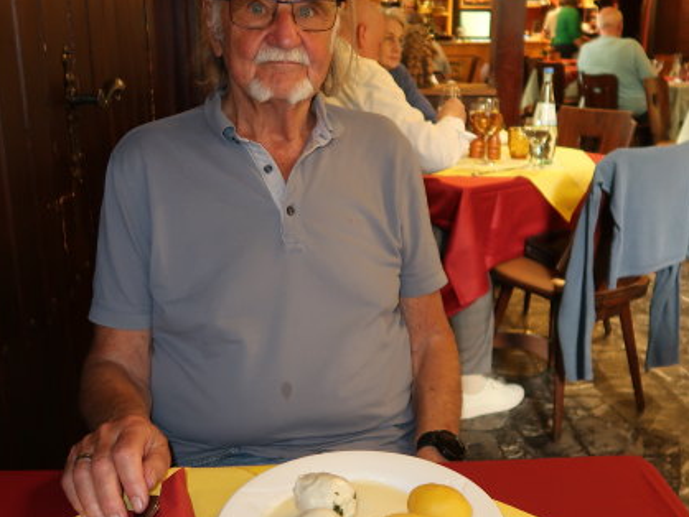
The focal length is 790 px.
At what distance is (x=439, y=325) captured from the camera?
1545 millimetres

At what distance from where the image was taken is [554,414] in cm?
289

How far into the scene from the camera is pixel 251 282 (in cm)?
135

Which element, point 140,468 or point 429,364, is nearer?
point 140,468

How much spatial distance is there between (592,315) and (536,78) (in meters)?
7.07

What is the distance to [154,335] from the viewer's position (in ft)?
4.65

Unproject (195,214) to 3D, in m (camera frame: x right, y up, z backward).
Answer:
(-0.26, 0.08, -1.38)

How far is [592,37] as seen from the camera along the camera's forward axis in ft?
41.3

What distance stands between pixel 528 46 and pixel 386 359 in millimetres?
12137

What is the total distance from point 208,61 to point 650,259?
1.80 m

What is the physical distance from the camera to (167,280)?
4.50 feet

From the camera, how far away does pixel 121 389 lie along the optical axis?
1.30 m

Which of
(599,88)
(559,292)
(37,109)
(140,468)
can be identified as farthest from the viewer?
(599,88)

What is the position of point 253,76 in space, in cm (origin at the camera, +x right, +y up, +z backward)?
(-17, 34, -148)

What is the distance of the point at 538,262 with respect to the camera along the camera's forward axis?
3207 millimetres

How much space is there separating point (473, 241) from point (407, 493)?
81.5 inches

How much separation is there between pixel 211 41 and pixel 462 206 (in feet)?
4.69

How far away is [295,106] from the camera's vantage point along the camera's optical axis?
1.50m

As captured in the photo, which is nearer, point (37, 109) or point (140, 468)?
point (140, 468)

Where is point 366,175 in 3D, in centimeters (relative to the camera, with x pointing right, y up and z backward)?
(4, 16, -150)

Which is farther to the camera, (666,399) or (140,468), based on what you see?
(666,399)

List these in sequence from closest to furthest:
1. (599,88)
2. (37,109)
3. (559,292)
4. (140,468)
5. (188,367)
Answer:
(140,468) < (188,367) < (37,109) < (559,292) < (599,88)

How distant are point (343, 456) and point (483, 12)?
11.6m
